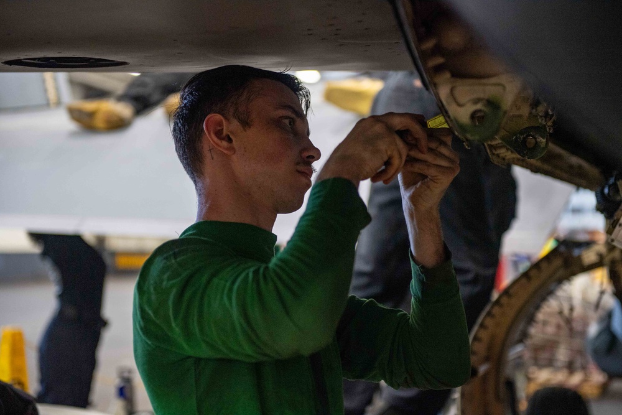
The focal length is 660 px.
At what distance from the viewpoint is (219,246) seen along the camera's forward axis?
0.81 meters

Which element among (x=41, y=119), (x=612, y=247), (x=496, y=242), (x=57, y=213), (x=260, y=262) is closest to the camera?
(x=260, y=262)

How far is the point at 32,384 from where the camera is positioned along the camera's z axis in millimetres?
3664

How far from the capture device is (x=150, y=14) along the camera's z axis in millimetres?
780

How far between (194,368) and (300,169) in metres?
0.28

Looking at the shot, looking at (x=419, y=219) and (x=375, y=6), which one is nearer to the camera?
(x=375, y=6)

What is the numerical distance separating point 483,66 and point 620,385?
12.2 feet

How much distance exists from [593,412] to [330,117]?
6.67ft

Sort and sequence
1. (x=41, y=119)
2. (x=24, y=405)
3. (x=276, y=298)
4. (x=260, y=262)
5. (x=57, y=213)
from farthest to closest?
1. (x=41, y=119)
2. (x=57, y=213)
3. (x=24, y=405)
4. (x=260, y=262)
5. (x=276, y=298)

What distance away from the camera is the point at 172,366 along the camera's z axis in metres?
0.80

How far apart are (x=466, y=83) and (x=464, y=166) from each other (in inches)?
46.4

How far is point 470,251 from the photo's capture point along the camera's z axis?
1901mm

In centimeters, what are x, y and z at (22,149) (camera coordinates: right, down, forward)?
(-162, -32, 370)

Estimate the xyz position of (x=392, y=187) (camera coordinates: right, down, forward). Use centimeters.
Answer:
(25, -6, 202)

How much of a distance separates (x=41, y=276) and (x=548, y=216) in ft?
20.6

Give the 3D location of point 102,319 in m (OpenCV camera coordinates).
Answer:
(-0.85, 0.46, 2.70)

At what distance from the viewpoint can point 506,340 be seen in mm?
1478

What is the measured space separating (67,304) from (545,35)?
248 centimetres

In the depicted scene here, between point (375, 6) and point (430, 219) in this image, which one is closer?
point (375, 6)

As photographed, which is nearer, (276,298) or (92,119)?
(276,298)

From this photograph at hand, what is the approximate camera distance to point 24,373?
2346 millimetres

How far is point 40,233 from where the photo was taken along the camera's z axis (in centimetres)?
320

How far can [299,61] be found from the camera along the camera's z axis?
3.32 ft
